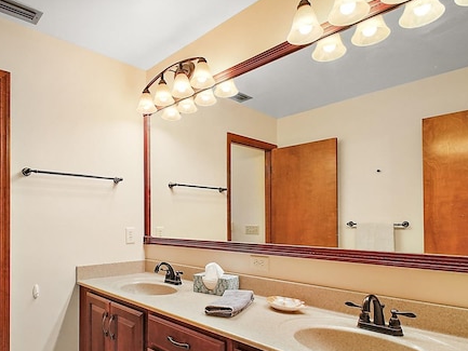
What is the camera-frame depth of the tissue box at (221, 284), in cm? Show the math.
Edges: (193, 284), (239, 285)
Actual size across the line of sight: about 26.3 cm
Apparent size = sqrt((239 - 193)^2 + (285 - 284)^2) = 46 px
Focal length: about 320 px
Distance = focal length * actual size / apparent size = 320 * 26.3 / 46 = 183.0 cm
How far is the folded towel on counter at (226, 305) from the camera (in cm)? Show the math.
Edges: (204, 312), (253, 292)
Actual size across the line of sight: about 23.8 cm
Apparent size = sqrt((253 - 204)^2 + (312 - 292)^2) = 53 px
Distance = focal length * actual size / apparent size = 320 * 23.8 / 53 = 143.7 cm
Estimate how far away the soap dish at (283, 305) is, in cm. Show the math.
Edges: (267, 302), (304, 306)
Actual size across the line of sight: about 17.1 cm
Apparent size = sqrt((304 - 267)^2 + (306 - 302)^2) = 37 px
Distance = focal length * actual size / apparent size = 320 * 17.1 / 37 = 147.9 cm
